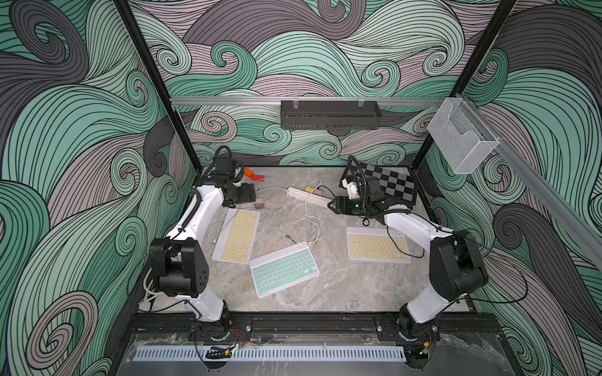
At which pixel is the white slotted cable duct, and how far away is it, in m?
(144, 353), 0.709 m
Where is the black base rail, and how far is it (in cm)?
(317, 324), 77.0 cm
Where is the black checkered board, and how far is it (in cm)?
(399, 185), 110.8 cm
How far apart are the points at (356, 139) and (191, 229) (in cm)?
91.7
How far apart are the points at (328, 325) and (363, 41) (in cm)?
100.3
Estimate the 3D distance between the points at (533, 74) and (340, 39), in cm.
58.5
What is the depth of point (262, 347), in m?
0.719
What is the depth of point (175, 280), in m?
0.464
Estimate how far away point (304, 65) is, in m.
0.881
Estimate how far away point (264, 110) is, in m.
1.030
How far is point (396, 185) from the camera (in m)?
1.108
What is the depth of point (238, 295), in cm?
82.7
